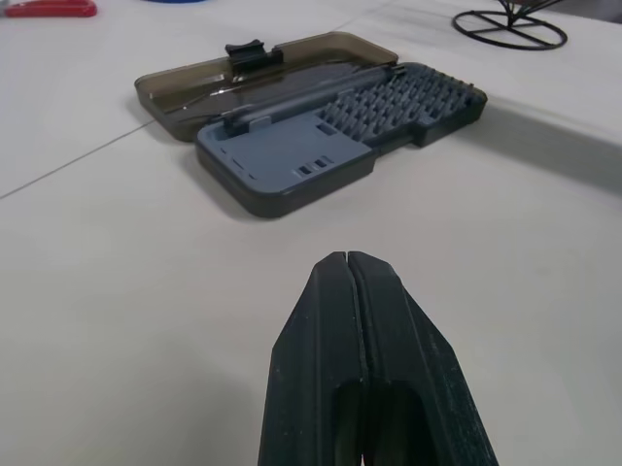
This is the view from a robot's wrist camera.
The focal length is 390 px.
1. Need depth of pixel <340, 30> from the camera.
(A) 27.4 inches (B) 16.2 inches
B
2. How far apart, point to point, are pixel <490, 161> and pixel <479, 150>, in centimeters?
1.3 centimeters.
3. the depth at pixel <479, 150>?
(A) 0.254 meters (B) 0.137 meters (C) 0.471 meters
A
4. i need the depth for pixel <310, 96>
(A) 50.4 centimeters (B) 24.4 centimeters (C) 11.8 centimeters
B
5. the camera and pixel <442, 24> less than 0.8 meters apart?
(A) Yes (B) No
A
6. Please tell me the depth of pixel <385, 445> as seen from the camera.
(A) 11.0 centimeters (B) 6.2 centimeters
B
